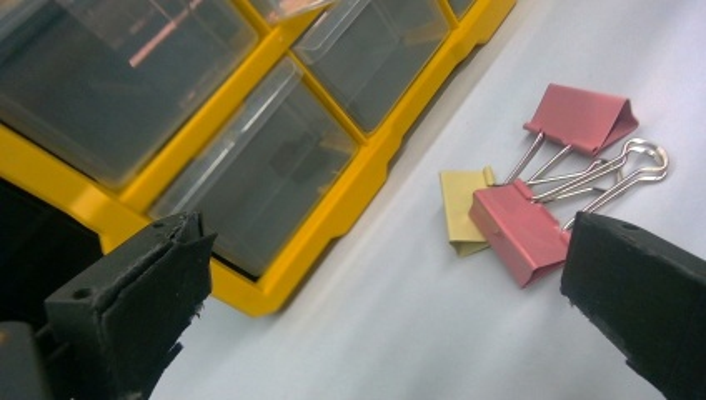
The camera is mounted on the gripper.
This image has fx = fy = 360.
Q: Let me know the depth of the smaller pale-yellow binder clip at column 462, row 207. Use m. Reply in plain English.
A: The range from the camera to the smaller pale-yellow binder clip at column 462, row 207 is 0.180 meters.
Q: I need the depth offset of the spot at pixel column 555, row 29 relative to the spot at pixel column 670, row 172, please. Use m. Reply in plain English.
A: The camera's distance to the spot at pixel column 555, row 29 is greater than its distance to the spot at pixel column 670, row 172 by 0.098 meters.
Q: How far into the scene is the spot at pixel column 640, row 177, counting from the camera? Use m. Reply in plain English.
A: The spot at pixel column 640, row 177 sits 0.152 meters from the camera.
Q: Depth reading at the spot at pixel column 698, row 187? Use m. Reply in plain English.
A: In this image, the depth of the spot at pixel column 698, row 187 is roughly 0.139 meters.
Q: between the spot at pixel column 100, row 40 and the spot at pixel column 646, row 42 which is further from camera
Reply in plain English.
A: Of the spot at pixel column 100, row 40 and the spot at pixel column 646, row 42, the more remote from the camera is the spot at pixel column 646, row 42.
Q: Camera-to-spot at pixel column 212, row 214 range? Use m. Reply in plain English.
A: The spot at pixel column 212, row 214 has a depth from the camera of 0.209 meters.
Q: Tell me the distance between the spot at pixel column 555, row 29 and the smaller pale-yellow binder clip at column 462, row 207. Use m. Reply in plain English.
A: The distance from the spot at pixel column 555, row 29 to the smaller pale-yellow binder clip at column 462, row 207 is 0.163 meters.
